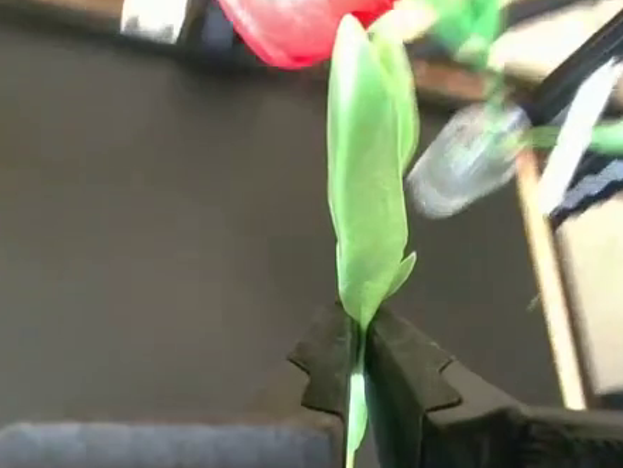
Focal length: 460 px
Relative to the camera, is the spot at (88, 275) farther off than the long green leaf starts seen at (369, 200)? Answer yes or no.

Yes

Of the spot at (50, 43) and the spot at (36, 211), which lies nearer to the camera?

The nearer one is the spot at (36, 211).

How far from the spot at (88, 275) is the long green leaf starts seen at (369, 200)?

0.297 metres

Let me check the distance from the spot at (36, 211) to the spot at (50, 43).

Estimated: 0.156 metres.

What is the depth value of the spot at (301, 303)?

I'd estimate 0.370 metres.

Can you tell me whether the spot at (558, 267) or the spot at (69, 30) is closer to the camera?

The spot at (69, 30) sits closer.

